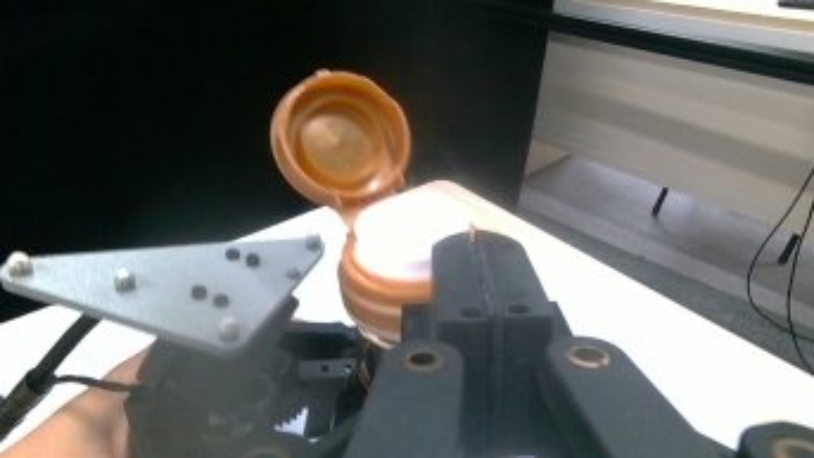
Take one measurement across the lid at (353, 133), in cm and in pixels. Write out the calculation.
Actual size ≈ 3.6 cm
Edge pixels: (290, 179), (394, 104)
Size in the image = sqrt((394 - 290)^2 + (179 - 104)^2) = 128 px
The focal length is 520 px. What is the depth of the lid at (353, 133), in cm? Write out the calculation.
Depth = focal length * actual size / size in the image = 520 * 3.6 / 128 = 14.6 cm
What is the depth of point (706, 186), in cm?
141.2
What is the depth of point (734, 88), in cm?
125.8
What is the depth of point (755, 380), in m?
0.408
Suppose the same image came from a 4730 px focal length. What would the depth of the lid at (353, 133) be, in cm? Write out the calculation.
Depth = focal length * actual size / size in the image = 4730 * 3.6 / 128 = 133.0 cm
